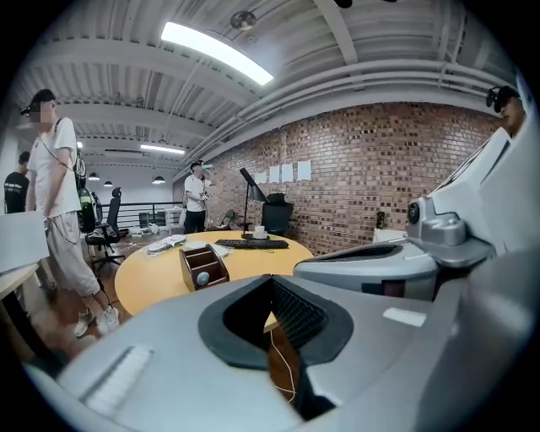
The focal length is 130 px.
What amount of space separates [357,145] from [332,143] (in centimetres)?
35.1

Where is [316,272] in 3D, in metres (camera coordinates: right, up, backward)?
(0.037, -0.047, -0.094)

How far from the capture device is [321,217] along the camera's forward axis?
1.741 metres

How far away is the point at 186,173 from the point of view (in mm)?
4544

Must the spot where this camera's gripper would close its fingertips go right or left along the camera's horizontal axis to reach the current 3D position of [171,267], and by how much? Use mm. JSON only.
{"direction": "left", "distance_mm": 428}

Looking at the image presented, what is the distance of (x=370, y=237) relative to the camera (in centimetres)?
134.7

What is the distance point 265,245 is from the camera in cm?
74.2

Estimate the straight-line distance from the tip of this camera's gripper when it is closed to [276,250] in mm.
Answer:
630

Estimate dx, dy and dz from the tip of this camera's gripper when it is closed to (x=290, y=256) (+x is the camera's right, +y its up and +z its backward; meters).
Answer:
(0.096, -0.163, -0.532)

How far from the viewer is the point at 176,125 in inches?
85.91

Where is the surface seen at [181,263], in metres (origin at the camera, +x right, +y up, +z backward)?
(-0.287, -0.159, -0.348)

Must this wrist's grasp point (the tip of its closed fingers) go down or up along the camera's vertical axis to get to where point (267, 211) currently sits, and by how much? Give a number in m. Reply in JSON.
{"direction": "up", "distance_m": 0.104}

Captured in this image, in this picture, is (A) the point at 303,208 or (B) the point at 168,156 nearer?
(A) the point at 303,208

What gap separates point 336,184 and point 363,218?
0.574 m

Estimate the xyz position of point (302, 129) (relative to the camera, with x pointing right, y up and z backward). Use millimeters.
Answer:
(519, 1395, -1826)

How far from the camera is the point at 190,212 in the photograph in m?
2.186

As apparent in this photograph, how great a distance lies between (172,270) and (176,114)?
3510 mm

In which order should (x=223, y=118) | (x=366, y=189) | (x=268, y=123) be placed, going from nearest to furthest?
(x=366, y=189) < (x=268, y=123) < (x=223, y=118)

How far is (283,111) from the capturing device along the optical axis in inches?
79.51

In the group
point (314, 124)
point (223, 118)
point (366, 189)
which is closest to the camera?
point (366, 189)

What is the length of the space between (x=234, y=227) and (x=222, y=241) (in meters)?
2.399

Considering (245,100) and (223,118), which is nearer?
(245,100)

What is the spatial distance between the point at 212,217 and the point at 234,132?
8.401ft

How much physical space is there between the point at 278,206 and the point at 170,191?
523.9 cm

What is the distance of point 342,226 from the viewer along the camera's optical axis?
1.572 m

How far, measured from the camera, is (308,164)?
181.5 cm

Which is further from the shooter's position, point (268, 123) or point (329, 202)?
point (268, 123)
